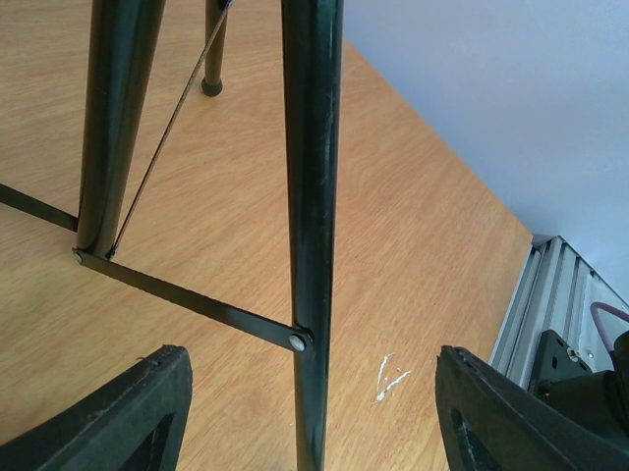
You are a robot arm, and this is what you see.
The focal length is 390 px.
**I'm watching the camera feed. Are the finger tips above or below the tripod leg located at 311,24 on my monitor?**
Below

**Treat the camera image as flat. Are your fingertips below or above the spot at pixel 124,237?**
Below

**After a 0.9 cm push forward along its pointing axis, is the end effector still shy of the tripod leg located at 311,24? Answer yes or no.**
Yes

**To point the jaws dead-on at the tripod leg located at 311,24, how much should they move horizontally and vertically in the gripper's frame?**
Left by 0.1 cm, up by 7.7 cm

